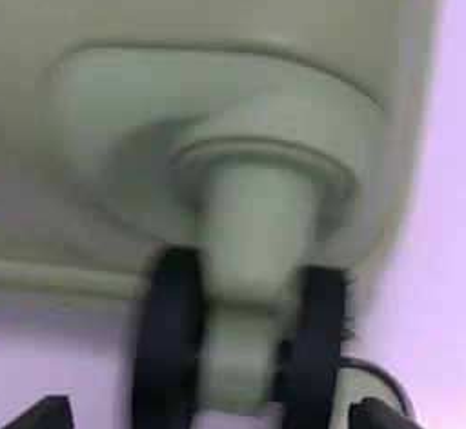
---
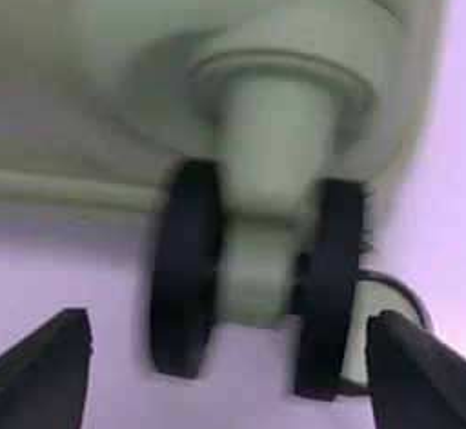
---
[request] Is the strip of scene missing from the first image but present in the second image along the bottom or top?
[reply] bottom
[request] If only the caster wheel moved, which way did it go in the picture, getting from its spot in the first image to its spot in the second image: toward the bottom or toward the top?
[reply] toward the top
